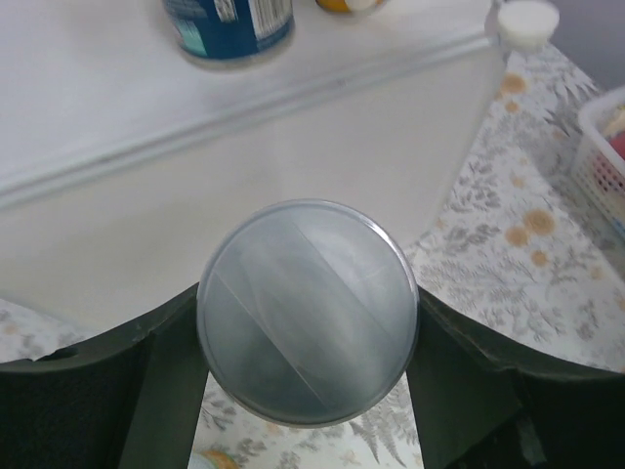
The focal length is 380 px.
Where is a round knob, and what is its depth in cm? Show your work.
Pixel: (525, 21)
Opposite edges: (498, 25), (557, 25)
Apparent size = 557 - 498 = 59 px
Physical size: about 3.4 cm
Distance from the camera = focal length * physical size / apparent size = 380 * 3.4 / 59 = 21.9 cm
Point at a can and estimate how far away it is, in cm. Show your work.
Pixel: (222, 33)
Opposite edges: (177, 33), (291, 33)
Apparent size = 291 - 177 = 114 px
Physical size: about 7.5 cm
Distance from the camera = focal length * physical size / apparent size = 380 * 7.5 / 114 = 25.0 cm
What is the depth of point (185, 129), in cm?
22.1
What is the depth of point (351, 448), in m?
0.411
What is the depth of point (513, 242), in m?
0.504
